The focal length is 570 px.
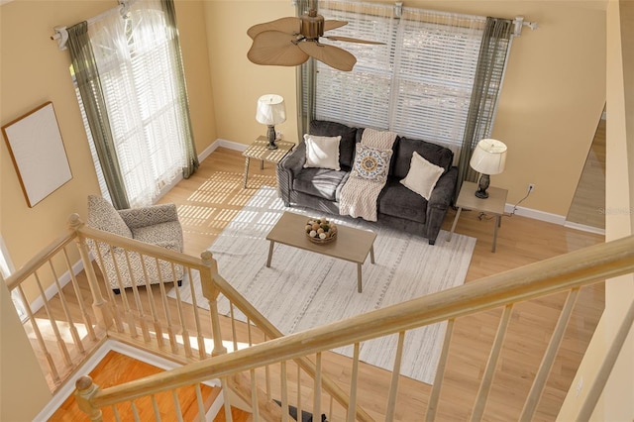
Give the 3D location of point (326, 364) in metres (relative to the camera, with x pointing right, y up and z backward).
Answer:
(0.08, -1.37, -5.12)

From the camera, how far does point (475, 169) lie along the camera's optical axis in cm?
633

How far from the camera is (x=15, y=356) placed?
2.59 metres

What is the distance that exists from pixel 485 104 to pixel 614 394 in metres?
5.27

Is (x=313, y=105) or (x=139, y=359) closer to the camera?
(x=139, y=359)

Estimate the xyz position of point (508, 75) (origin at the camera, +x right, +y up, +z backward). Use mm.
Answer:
(2096, 1479, -6270)

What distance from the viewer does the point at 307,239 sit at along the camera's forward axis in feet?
19.3

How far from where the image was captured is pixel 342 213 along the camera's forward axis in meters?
6.71

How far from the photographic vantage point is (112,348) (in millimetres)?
4090

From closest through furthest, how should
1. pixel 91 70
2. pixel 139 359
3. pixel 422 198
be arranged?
pixel 139 359 → pixel 91 70 → pixel 422 198

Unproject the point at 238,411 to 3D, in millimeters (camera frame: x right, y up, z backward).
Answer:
(-551, -1402, -4008)

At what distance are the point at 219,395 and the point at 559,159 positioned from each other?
465 cm

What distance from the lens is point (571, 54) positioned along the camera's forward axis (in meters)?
5.91

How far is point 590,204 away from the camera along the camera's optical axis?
260 inches

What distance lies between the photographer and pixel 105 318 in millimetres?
4031

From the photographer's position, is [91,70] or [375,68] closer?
[91,70]

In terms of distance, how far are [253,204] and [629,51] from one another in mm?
4664

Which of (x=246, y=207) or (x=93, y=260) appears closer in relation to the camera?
(x=93, y=260)

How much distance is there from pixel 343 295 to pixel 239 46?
3.59 m

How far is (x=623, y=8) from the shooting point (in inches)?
166

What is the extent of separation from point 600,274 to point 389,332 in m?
0.51

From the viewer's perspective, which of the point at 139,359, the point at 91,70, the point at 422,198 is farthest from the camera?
the point at 422,198

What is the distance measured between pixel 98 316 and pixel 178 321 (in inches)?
58.7
